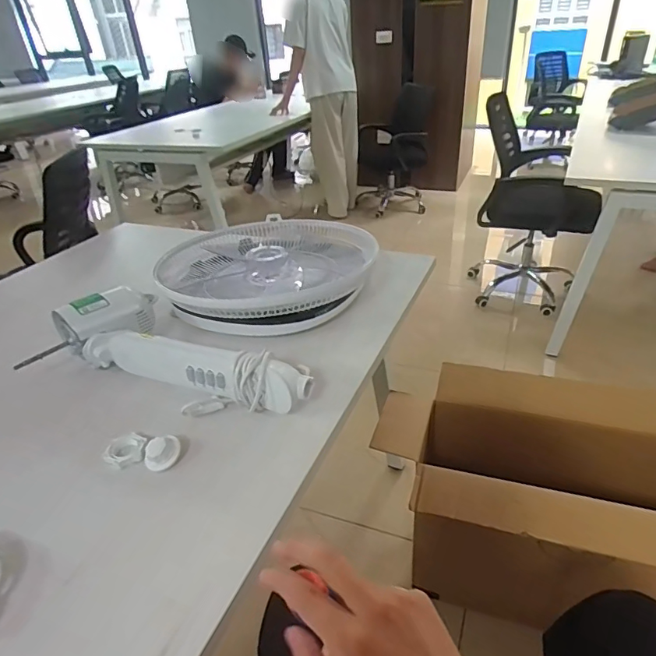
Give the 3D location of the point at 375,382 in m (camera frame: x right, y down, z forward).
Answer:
(0.149, 0.171, 1.446)

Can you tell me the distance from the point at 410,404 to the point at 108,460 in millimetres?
659

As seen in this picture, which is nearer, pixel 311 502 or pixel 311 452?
pixel 311 452

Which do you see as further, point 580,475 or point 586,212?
point 586,212

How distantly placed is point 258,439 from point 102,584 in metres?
0.237

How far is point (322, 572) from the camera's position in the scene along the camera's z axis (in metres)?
0.297

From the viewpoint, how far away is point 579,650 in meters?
0.578

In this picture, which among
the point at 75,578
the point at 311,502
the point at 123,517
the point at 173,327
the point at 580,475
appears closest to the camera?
the point at 75,578

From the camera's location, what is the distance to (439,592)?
114.9cm

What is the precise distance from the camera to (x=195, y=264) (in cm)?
109.4

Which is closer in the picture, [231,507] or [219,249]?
[231,507]

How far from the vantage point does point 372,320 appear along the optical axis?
918 millimetres

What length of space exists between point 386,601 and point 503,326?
2460mm

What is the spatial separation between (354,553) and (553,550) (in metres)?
0.565

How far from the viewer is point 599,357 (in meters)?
2.210

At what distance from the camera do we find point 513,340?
2234mm

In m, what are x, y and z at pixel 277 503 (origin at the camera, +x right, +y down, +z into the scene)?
(-0.061, 0.217, 0.568)

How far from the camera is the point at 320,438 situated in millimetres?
650

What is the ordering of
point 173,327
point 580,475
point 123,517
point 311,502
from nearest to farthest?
point 123,517, point 173,327, point 580,475, point 311,502

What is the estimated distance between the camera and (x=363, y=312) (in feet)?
3.125

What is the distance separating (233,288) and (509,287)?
218.0 cm

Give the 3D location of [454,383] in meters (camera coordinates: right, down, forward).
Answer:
(0.315, 0.139, 1.138)

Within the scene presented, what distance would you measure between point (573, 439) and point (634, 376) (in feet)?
4.314
